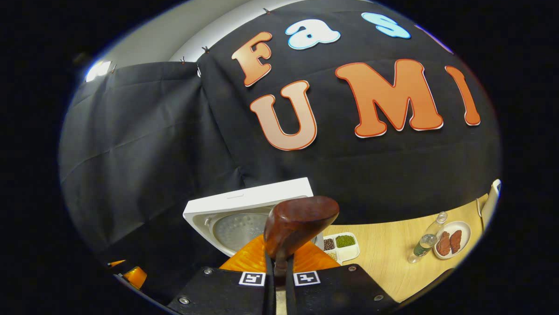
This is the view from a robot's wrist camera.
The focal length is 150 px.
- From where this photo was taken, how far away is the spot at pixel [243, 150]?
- 83.9 cm.
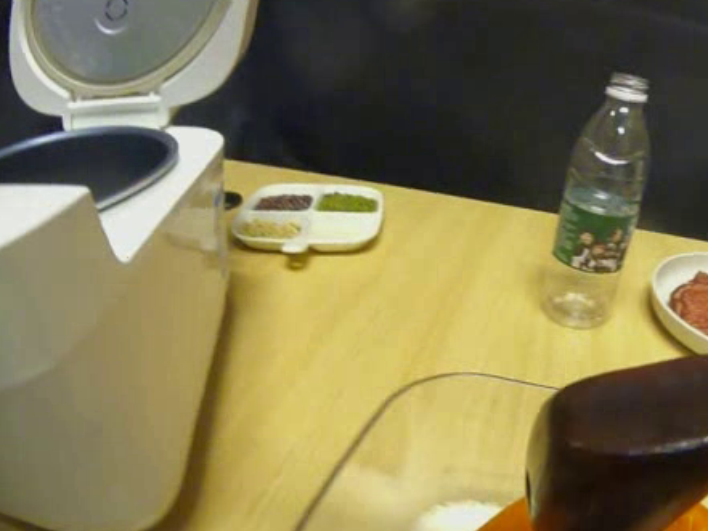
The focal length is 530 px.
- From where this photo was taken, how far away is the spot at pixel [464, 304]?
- 45.5 cm.
